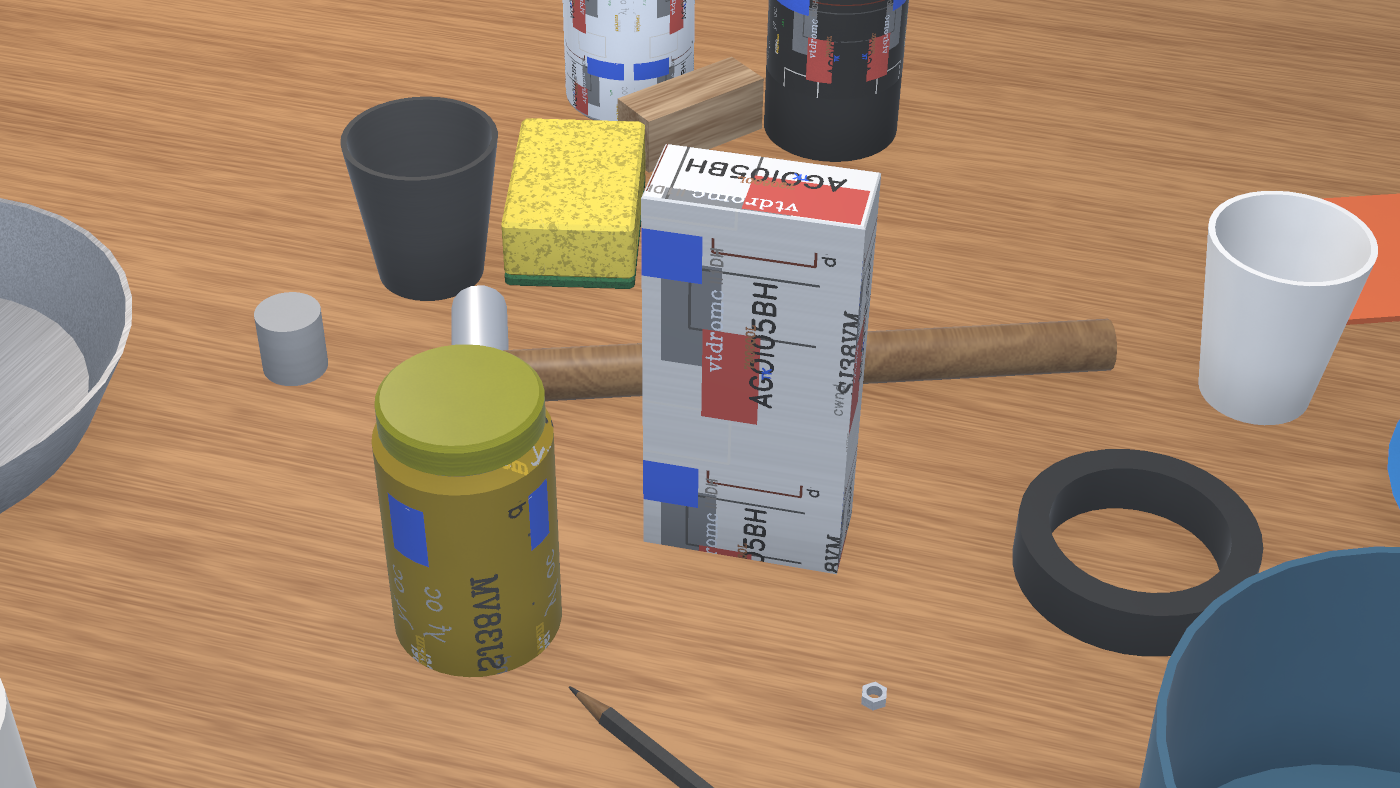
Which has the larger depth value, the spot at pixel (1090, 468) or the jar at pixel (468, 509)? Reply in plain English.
That's the spot at pixel (1090, 468).
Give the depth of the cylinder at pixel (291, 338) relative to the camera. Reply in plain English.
Its depth is about 90.2cm.
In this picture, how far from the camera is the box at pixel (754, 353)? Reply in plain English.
Roughly 76.1cm from the viewpoint.
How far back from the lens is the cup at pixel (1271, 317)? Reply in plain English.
Approximately 85.9cm.
